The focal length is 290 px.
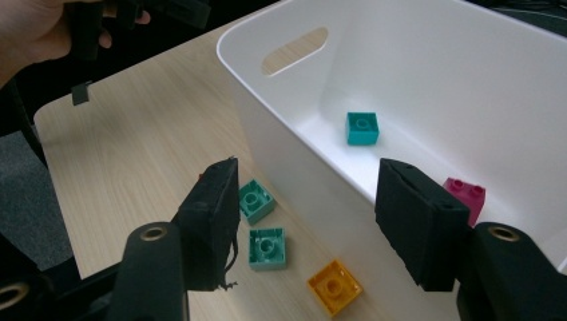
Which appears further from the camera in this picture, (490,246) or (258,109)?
(258,109)

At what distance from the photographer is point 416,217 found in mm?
74

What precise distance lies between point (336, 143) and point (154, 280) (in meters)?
0.294

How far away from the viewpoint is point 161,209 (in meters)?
0.305

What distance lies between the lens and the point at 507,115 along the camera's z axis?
0.780ft

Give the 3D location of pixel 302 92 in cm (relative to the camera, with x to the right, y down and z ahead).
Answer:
(2.2, -7.5, 32.6)

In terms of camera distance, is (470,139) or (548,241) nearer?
(548,241)

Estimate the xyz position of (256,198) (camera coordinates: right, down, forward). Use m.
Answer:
(-0.026, 0.038, 0.285)

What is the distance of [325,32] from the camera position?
47.5 cm

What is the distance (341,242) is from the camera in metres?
0.211

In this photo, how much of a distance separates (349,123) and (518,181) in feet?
0.527

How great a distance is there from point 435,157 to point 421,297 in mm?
194

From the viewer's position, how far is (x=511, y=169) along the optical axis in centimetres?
25.5

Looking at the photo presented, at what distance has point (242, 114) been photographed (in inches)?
9.15

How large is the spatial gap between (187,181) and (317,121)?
0.166 metres

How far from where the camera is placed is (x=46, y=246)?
95.6 centimetres

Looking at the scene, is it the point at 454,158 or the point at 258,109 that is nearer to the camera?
the point at 258,109
